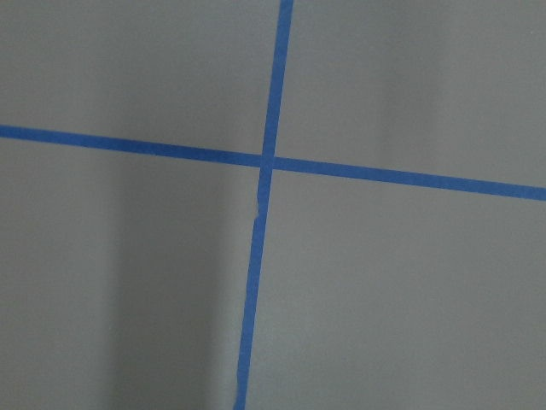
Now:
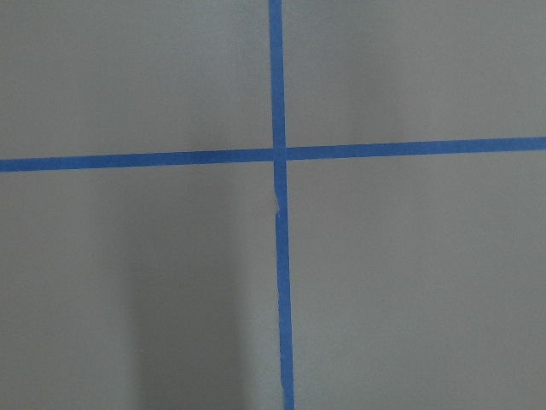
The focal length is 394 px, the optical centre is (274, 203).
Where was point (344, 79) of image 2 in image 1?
[342, 97]
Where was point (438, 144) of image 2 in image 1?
[422, 177]
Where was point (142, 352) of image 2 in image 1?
[108, 329]
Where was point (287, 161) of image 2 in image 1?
[274, 170]
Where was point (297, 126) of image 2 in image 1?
[288, 137]
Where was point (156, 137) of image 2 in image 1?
[149, 126]
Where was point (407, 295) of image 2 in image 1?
[367, 315]
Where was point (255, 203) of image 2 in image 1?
[236, 206]
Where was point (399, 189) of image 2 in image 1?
[377, 213]
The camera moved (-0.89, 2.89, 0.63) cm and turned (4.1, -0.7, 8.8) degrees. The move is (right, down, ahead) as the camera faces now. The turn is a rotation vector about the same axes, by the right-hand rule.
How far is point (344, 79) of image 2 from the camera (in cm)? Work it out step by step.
Match in image 1: (342, 97)
Lens distortion: small
Without the rotation = (342, 97) rotated by (-4.1, 0.7, -8.8) degrees = (331, 117)
Disparity in y = 117 − 79 = 38 px
Pixels from centre = 117 − 203 = -86 px
Depth = (focal length × move down − pixels from centre × move ahead) ÷ disparity = (394 × 2.89 − (-86) × 0.63) ÷ 38 = (1138.66 − (-54.18)) ÷ 38 = 1192.84 ÷ 38 = 31.4 cm
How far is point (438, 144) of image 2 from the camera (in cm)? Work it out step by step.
Match in image 1: (422, 177)
Lens distortion: small
Without the rotation = (422, 177) rotated by (-4.1, 0.7, -8.8) degrees = (423, 182)
Disparity in y = 182 − 144 = 38 px
Pixels from centre = 182 − 203 = -21 px
Depth = (focal length × move down − pixels from centre × move ahead) ÷ disparity = (394 × 2.89 − (-21) × 0.63) ÷ 38 = (1138.66 − (-13.23)) ÷ 38 = 1151.89 ÷ 38 = 30.3 cm
